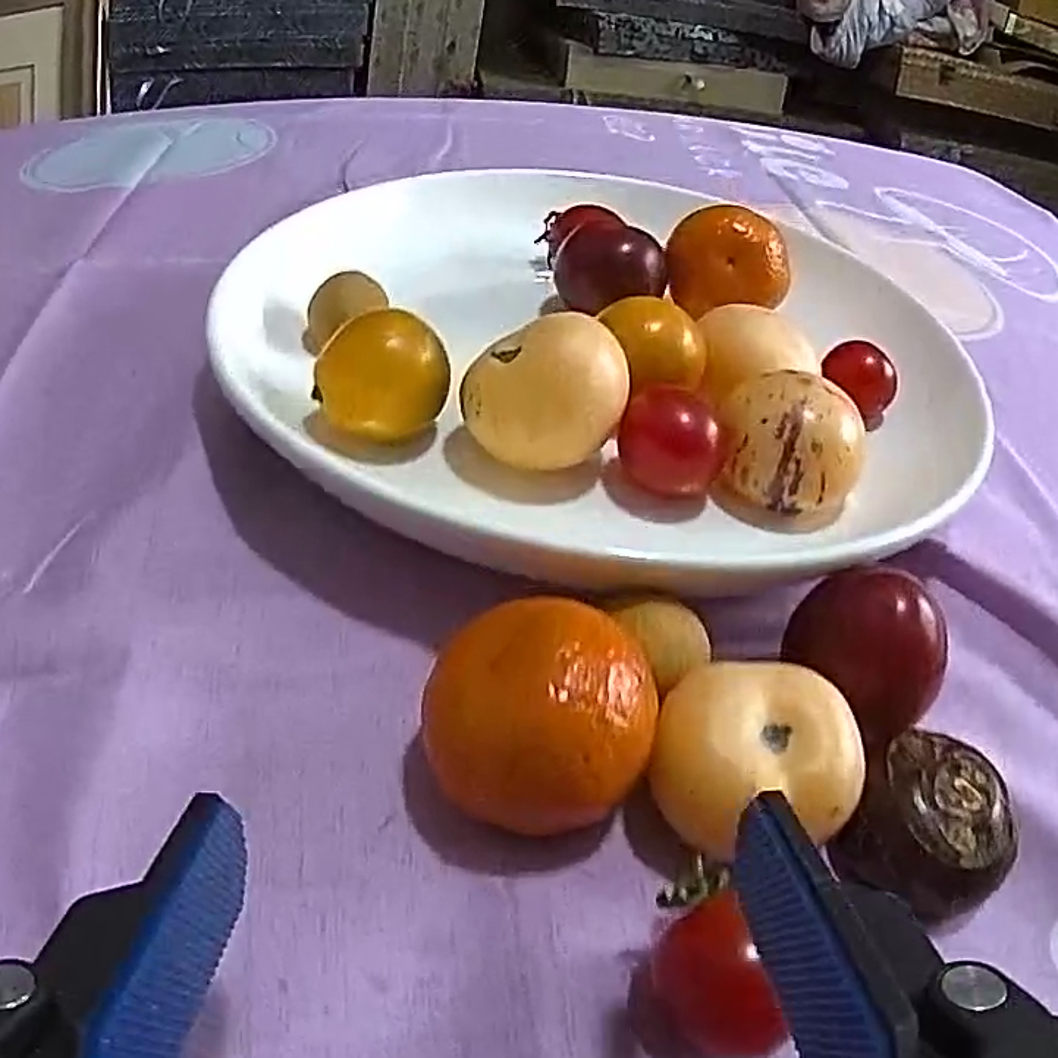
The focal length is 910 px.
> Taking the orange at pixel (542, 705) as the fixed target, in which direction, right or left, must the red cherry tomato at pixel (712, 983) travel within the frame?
Left
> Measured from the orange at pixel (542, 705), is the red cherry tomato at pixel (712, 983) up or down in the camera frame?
Down
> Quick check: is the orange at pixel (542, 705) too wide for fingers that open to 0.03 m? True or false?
True
